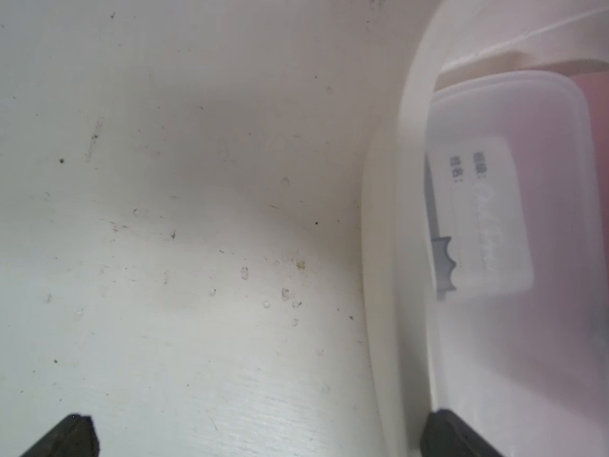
Straight-line distance, the spot at pixel (118, 416) to the spot at pixel (323, 129) (centimeters)? Round it. Write numbers in words.
Answer:
sixteen centimetres
How far into the scene is the spot at pixel (399, 395), counting from the camera (centimeters)? Round it. Write numbers in words.
Answer:
nine centimetres
what depth is the spot at pixel (326, 59) at
In centimeters, please. Round it. Write numbers in words.
Answer:
seventeen centimetres
I'd like the distance from the camera to the spot at pixel (170, 128). In centimeters, please. Round it. Write numbers in words.
Answer:
sixteen centimetres
